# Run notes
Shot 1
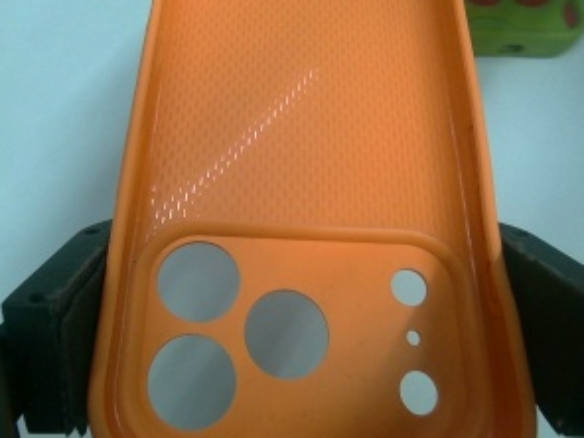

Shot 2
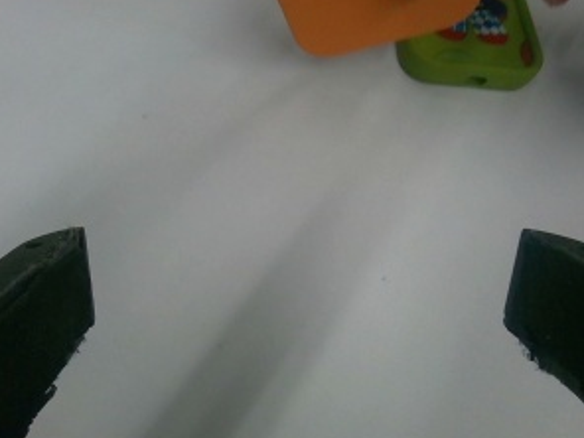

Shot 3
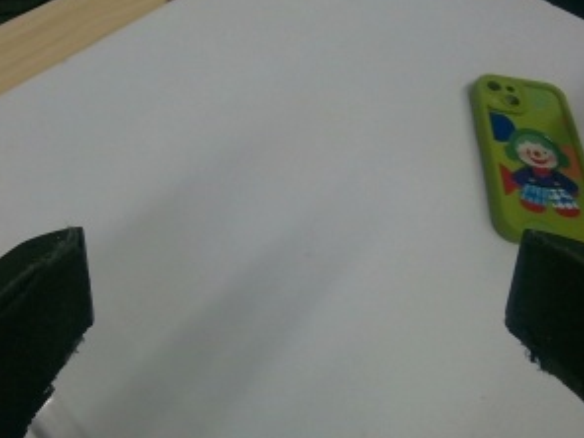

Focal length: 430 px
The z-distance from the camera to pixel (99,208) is 267 mm.
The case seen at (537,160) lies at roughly 326 mm from the camera.
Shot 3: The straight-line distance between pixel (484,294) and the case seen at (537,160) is 118 mm.
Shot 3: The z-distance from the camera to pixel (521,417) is 246 mm.
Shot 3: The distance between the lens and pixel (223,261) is 263 mm.
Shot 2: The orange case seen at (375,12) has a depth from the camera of 173 mm.
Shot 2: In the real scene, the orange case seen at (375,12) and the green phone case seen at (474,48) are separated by 79 mm, point to point.
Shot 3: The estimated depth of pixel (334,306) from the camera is 260 mm.
